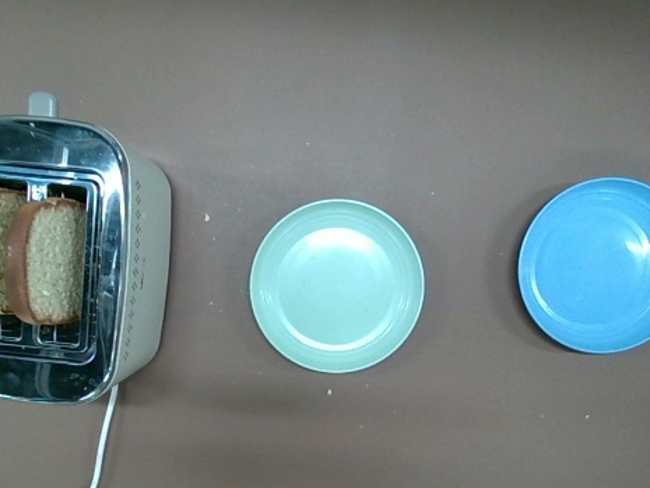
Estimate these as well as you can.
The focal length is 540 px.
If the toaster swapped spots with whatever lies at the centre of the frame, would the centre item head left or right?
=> Left.
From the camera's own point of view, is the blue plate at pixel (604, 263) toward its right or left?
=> Right.
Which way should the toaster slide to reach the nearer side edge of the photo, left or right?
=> Left.
